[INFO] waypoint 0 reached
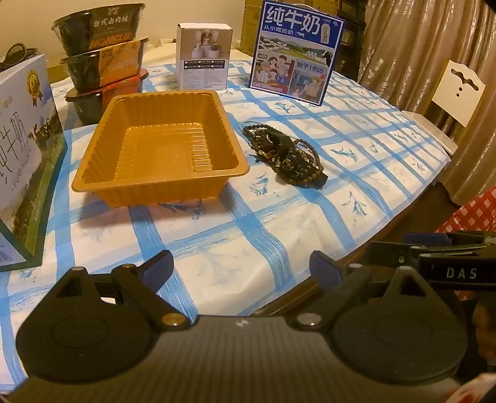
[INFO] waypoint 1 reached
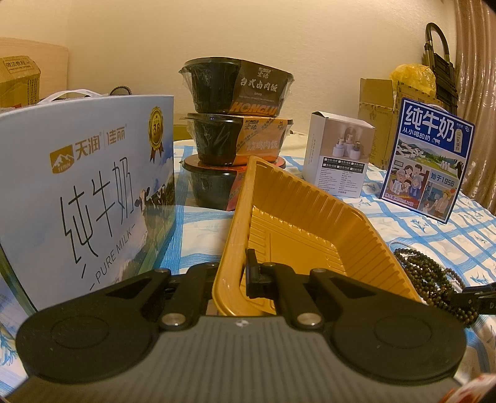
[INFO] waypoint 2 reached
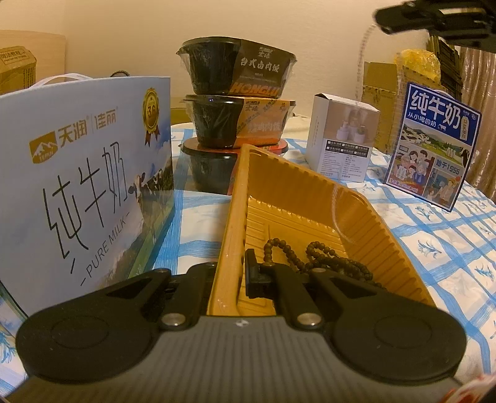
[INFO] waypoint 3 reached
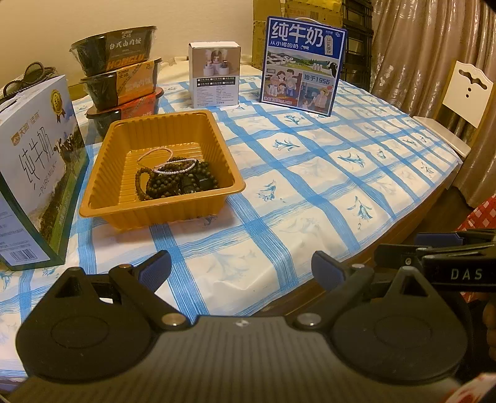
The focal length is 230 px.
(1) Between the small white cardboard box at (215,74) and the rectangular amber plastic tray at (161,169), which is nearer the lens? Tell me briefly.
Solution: That would be the rectangular amber plastic tray.
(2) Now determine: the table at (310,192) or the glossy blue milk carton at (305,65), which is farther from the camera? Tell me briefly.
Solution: The glossy blue milk carton is more distant.
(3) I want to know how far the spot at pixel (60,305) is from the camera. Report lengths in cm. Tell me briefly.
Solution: It's 5.2 centimeters away.
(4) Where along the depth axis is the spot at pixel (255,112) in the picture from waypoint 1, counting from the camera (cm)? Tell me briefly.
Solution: About 36.8 centimeters.
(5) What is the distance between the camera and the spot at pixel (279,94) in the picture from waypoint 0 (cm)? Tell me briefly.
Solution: About 63.0 centimeters from the camera.
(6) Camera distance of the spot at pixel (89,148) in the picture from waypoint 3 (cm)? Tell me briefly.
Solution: It's roughly 44.0 centimeters from the lens.
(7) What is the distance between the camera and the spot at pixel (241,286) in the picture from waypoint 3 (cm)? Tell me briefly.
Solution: Looks like 24.6 centimeters.
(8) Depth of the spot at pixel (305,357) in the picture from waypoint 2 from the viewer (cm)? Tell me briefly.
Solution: 4.3 centimeters or so.
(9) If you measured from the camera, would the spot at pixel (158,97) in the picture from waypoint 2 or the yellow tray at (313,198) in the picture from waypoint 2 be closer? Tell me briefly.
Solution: It's the spot at pixel (158,97) in the picture from waypoint 2.
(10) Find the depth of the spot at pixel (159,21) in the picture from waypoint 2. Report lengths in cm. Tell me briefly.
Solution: Estimated at 87.4 centimeters.
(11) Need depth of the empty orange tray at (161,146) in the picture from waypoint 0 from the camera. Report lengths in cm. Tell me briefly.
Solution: About 38.4 centimeters from the camera.
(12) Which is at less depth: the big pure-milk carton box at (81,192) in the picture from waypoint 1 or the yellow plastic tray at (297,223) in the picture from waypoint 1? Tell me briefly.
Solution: The big pure-milk carton box.
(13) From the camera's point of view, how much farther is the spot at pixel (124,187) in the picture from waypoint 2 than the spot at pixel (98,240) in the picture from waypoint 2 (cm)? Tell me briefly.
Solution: By about 3.8 centimeters.
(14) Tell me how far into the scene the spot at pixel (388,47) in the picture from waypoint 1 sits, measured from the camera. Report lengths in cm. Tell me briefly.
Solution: 107.9 centimeters.
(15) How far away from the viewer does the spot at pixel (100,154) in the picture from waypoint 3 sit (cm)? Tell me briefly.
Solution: Estimated at 32.2 centimeters.
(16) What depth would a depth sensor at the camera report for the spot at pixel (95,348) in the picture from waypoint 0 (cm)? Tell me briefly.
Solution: About 3.9 centimeters.
